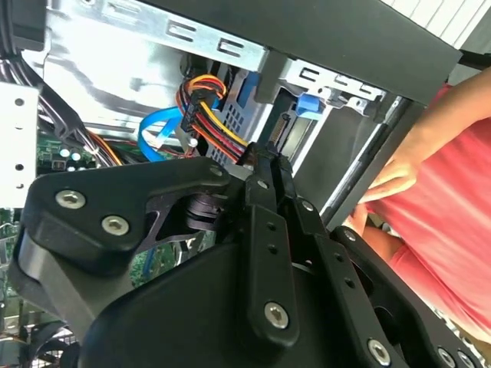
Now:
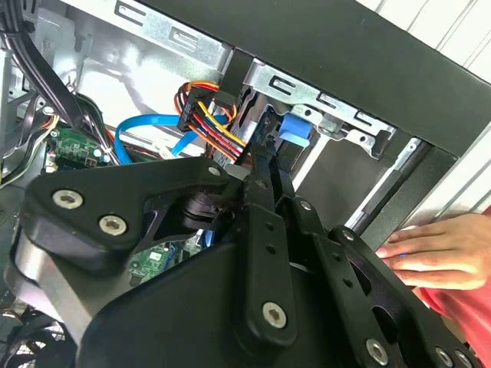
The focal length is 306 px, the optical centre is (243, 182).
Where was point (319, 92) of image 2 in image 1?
[336, 74]
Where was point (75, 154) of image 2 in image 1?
[37, 159]
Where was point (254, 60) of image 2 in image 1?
[288, 56]
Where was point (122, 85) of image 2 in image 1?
[73, 72]
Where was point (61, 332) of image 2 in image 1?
[71, 334]
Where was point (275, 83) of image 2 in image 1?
[304, 73]
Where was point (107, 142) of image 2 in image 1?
[92, 142]
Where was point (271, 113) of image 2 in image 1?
[286, 94]
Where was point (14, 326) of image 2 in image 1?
[21, 348]
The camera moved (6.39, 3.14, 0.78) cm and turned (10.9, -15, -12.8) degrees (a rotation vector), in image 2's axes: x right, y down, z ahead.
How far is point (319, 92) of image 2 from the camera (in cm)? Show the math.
In image 1: (336, 74)
Lens distortion: small
With the camera's turn undone = (336, 74) rotated by (-10.9, 15, 12.8) degrees = (445, 160)
Shift in x = 445 - 319 = 126 px
Pixels from centre = 445 - 243 = 202 px
Depth = (focal length * move right - pixels from centre * move ahead) / shift = (306 * 6.39 - 202 * 0.78) / 126 = (1955.34 - 157.56) / 126 = 1797.78 / 126 = 14.3 cm
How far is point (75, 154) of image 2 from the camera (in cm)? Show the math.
In image 1: (37, 159)
Lens distortion: small
With the camera's turn undone = (37, 159) rotated by (-10.9, 15, 12.8) degrees = (141, 185)
Shift in x = 141 - 75 = 66 px
Pixels from centre = 141 - 243 = -102 px
Depth = (focal length * move right - pixels from centre * move ahead) / shift = (306 * 6.39 - (-102) * 0.78) / 66 = (1955.34 - (-79.56)) / 66 = 2034.9 / 66 = 30.8 cm
